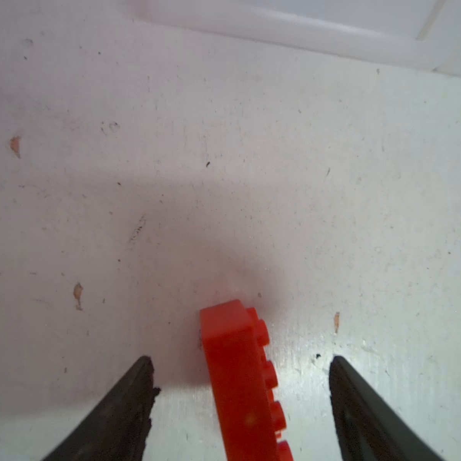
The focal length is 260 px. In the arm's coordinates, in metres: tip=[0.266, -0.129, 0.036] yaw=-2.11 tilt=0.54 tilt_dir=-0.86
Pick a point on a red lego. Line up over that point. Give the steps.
Red lego: at (241, 383)
Going straight down, the gripper lands at: (238, 375)
Gap right in the picture ≈ 0.001 m
Gap up in the picture ≈ -0.002 m
Picture right, in the arm's axes = (cos(yaw), sin(yaw)) = (cos(-2.11), sin(-2.11)) = (-0.513, -0.858)
Picture up, in the arm's axes = (-sin(yaw), cos(yaw)) = (0.858, -0.513)
Move = gap right × picture right + gap up × picture up = 0.001 × (-0.513, -0.858) + (-0.002) × (0.858, -0.513) = (-0.002, 0.000) m
Target = tip + move = (0.266, -0.129) + (-0.002, 0.000) = (0.264, -0.129) m
Distance to move = √((-0.002)² + 0.000²) = 0.002 m
Lined up already (within 0.02 m)? 0.002 < 0.02, so yes
